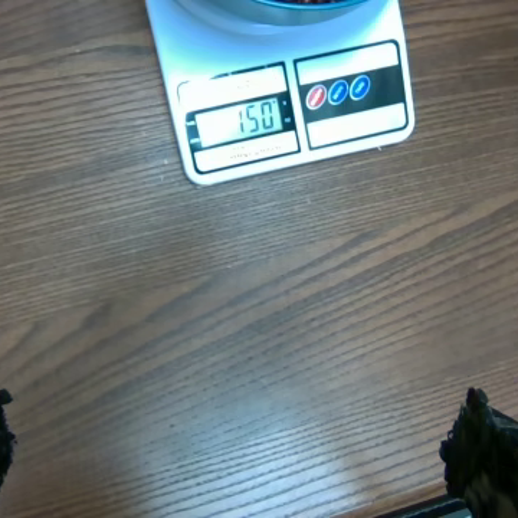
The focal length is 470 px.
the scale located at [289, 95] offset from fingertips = right: 0.03 m / up: 0.04 m / forward: 0.24 m
